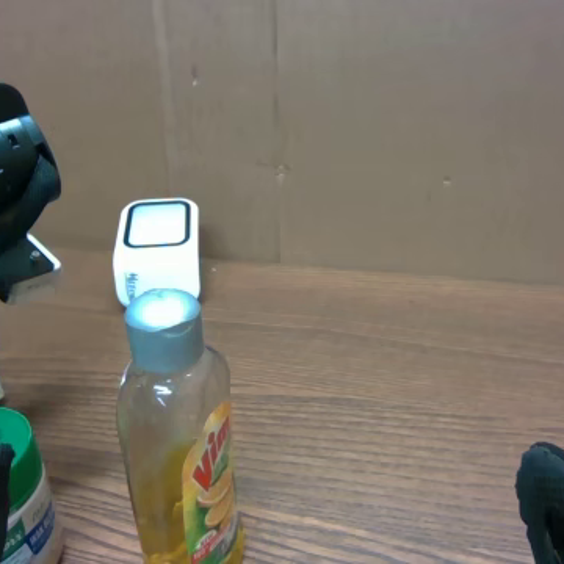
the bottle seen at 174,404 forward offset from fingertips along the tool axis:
98 millimetres.
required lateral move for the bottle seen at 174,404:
Left.
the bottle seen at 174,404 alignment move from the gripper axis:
Left 43 millimetres, then down 64 millimetres.
